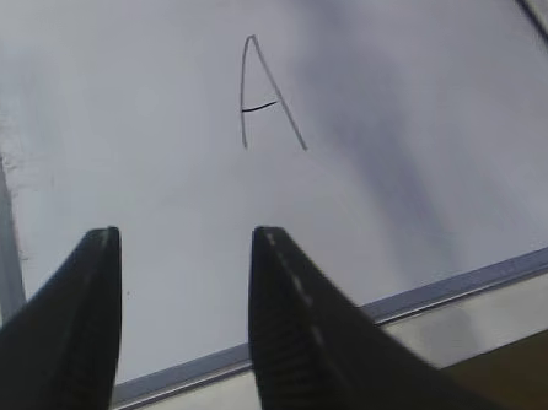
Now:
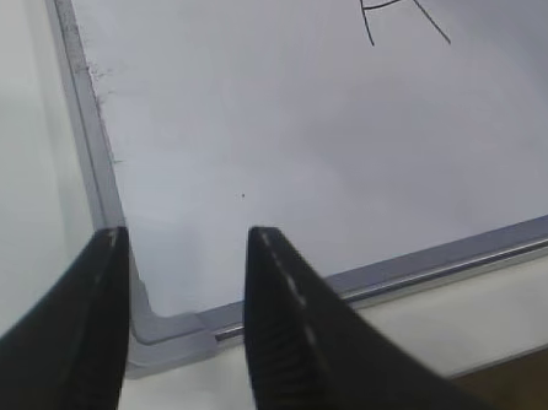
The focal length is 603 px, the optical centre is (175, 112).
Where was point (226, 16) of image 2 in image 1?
[128, 110]
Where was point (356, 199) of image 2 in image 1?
[216, 297]
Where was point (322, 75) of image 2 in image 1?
[203, 177]
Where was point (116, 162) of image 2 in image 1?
[23, 258]
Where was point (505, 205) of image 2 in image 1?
hidden
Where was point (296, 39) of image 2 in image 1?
[185, 139]
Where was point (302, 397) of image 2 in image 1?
on the gripper
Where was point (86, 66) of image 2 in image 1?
[0, 157]
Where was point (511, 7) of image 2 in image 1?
[359, 119]
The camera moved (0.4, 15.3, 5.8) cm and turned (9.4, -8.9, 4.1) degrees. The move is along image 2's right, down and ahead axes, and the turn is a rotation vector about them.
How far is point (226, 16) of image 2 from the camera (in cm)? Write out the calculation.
Match in image 1: (128, 110)
Lens distortion: small
With the camera's turn undone = (128, 110) rotated by (-9.4, 8.9, -4.1) degrees = (226, 210)
Parallax in y = 210 - 16 = 194 px
Pixels from centre = 210 - 112 = 98 px
Depth = (focal length × move down - pixels from centre × move ahead) / parallax = (603 × 15.3 - 98 × 5.8) / 194 = (9225.9 - 568.4) / 194 = 8657.5 / 194 = 44.6 cm
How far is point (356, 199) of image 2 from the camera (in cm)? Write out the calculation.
Match in image 1: (216, 297)
Lens distortion: small
With the camera's turn undone = (216, 297) rotated by (-9.4, 8.9, -4.1) degrees = (337, 411)
Parallax in y = 411 - 199 = 212 px
Pixels from centre = 411 - 112 = 299 px
Depth = (focal length × move down - pixels from centre × move ahead) / parallax = (603 × 15.3 - 299 × 5.8) / 212 = (9225.9 - 1734.2) / 212 = 7491.7 / 212 = 35.3 cm
